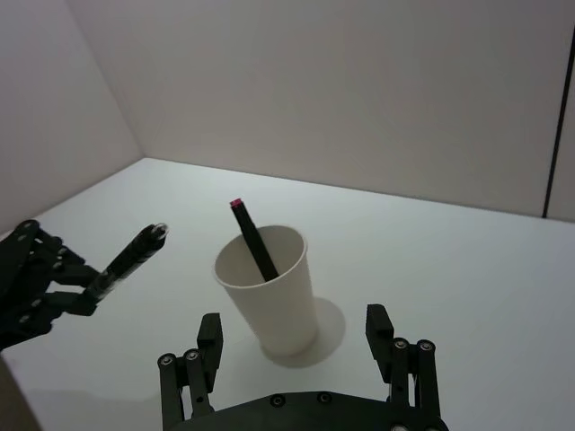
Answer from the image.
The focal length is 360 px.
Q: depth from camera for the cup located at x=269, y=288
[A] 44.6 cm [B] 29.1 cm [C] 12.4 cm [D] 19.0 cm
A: [B] 29.1 cm
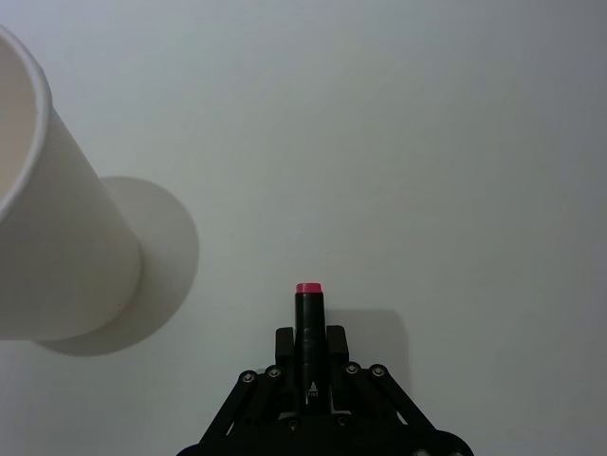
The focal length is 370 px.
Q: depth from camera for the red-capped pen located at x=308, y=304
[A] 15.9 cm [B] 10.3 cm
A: [A] 15.9 cm
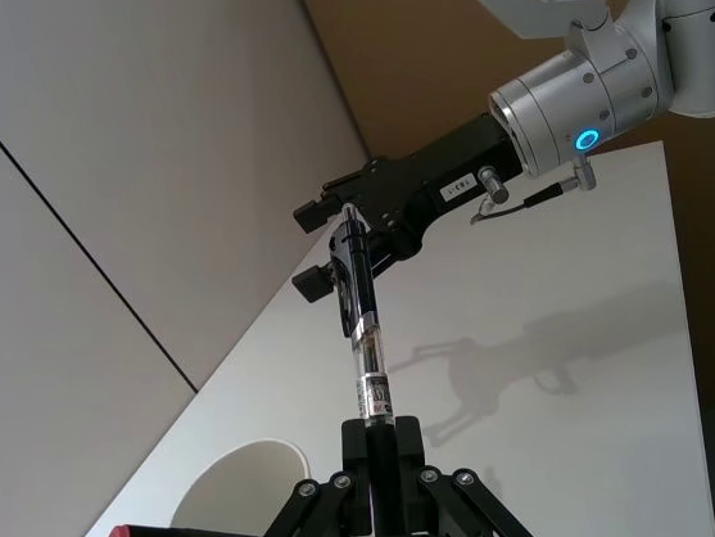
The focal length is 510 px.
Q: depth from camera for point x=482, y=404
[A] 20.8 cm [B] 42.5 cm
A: [B] 42.5 cm
